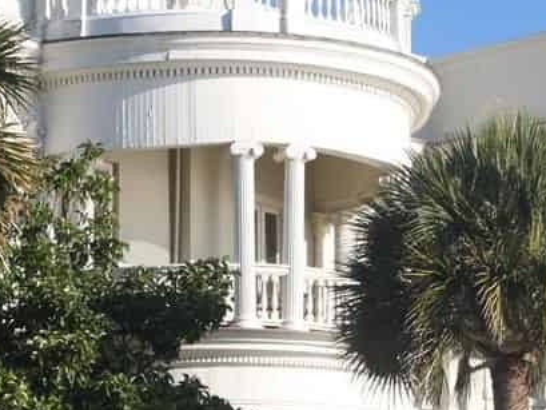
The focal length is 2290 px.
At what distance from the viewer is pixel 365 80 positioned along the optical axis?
99.0ft

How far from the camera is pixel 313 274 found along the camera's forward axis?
2991cm

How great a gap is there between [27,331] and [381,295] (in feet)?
12.6

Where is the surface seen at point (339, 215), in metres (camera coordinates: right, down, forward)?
(0.98, 0.16, 33.47)

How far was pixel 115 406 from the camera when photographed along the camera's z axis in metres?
23.3

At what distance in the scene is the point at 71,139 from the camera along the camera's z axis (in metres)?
29.8

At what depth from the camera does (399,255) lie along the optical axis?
2446 cm

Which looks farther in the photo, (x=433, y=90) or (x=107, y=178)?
(x=433, y=90)

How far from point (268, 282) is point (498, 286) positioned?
21.9ft

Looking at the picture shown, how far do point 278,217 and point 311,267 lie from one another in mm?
2027

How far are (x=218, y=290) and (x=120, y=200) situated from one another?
22.5 feet

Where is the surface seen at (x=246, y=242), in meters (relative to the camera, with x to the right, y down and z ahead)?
(-0.34, 0.47, 29.01)

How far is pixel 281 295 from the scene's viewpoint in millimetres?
29685

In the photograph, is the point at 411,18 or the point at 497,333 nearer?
the point at 497,333

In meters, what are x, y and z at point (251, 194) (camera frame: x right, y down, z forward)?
(-0.27, -0.14, 29.22)

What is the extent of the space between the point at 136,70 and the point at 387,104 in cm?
356

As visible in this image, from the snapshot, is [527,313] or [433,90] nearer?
[527,313]

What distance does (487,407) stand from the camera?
34.9m

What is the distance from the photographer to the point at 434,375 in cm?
2441

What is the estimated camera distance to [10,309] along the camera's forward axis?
24.0m

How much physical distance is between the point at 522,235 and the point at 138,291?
416cm
